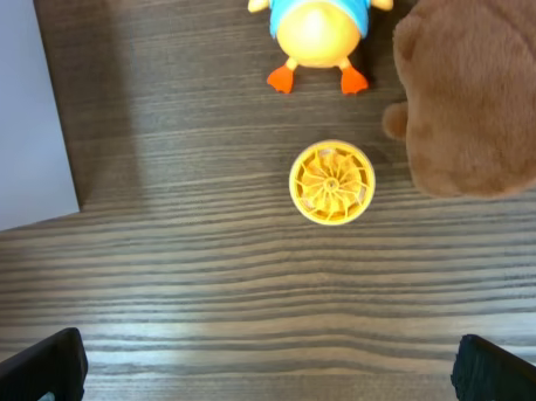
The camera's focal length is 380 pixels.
Q1. Is the yellow duck toy still farther away than 8 centimetres along the line the tool tip is pointing?
A1. Yes

Q2. Is the brown plush still farther away than 20 centimetres along the line the tool tip is pointing?
A2. No

Q3. Is the small yellow disc still farther away than 30 centimetres along the line the tool tip is pointing?
A3. No

Q4. What left-right shift would put the TCP in line with the brown plush, in cm? Digits only. Use signs: + is left.
A4. -9.8

